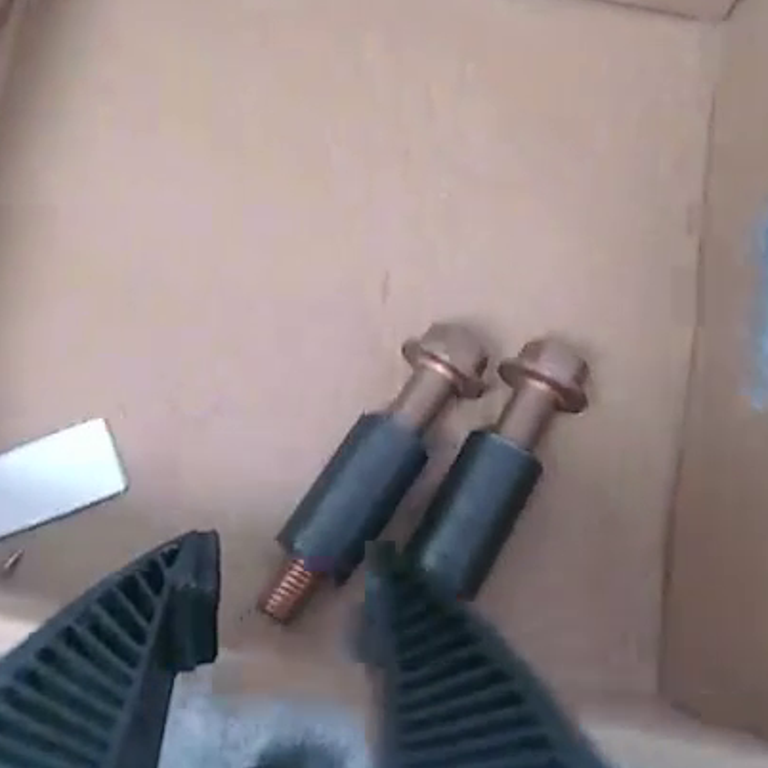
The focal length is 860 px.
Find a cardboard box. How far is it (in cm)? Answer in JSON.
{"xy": [165, 199], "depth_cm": 21.3}
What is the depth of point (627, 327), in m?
0.209
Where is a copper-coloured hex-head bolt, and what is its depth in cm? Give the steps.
Location: (547, 375)
Edges: (499, 419), (579, 358)
Span in the image = sqrt((579 - 499)^2 + (419 - 358)^2) = 101 px
True span ≈ 2.2 cm
Distance = focal length * true span / span in the image = 860 * 2.2 / 101 = 18.7 cm
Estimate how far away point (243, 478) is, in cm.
20.0
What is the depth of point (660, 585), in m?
0.197
